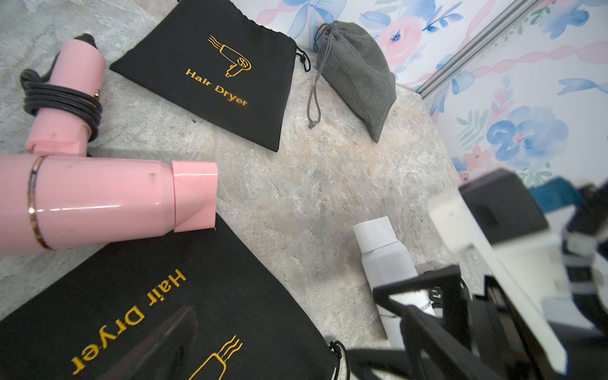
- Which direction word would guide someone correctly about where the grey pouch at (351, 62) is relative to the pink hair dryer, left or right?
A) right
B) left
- A
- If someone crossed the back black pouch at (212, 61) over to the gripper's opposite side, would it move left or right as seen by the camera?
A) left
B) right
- B
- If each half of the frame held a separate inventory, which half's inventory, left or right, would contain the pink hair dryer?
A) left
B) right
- A
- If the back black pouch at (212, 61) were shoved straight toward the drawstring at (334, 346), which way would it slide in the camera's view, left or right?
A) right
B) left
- A
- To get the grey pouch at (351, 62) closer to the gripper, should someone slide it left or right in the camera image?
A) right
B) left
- B
